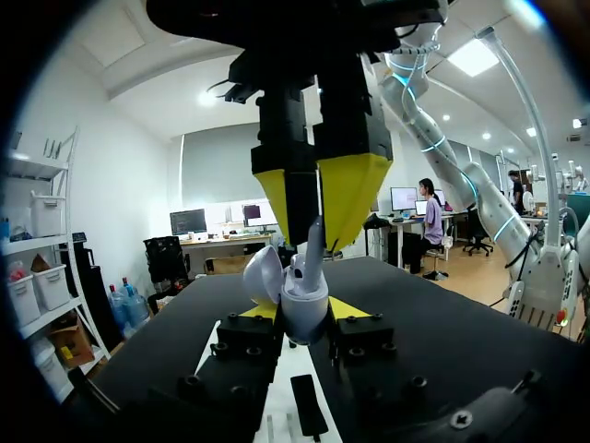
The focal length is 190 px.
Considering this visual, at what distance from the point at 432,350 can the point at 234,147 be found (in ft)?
10.222

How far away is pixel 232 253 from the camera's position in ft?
8.229

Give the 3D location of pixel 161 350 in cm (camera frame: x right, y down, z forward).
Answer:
(-23.8, 20.9, 20.7)

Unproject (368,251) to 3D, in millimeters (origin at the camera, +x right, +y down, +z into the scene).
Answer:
(936, 384, 2716)

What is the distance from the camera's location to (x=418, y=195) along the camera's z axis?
2.782 m

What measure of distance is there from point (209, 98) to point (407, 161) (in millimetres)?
3233

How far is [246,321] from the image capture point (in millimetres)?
75

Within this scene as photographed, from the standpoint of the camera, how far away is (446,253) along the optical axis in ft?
8.146

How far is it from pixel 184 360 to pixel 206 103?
8.980 ft

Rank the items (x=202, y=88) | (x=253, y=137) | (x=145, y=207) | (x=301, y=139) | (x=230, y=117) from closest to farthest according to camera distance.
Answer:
(x=301, y=139) < (x=202, y=88) < (x=145, y=207) < (x=230, y=117) < (x=253, y=137)

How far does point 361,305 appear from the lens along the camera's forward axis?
0.363 m

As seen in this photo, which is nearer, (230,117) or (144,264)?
(144,264)

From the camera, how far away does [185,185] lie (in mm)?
2586

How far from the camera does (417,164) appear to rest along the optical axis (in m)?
2.976

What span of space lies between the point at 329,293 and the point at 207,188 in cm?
275.0

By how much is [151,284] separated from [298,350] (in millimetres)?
2724

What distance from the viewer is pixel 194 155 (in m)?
2.600

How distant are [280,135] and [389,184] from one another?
322.3cm

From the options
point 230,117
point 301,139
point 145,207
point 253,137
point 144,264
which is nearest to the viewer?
point 301,139

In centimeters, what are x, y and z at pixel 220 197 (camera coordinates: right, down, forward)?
(-123.1, -41.5, 266.6)

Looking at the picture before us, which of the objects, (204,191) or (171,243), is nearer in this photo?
(171,243)

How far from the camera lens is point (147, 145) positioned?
6.452ft
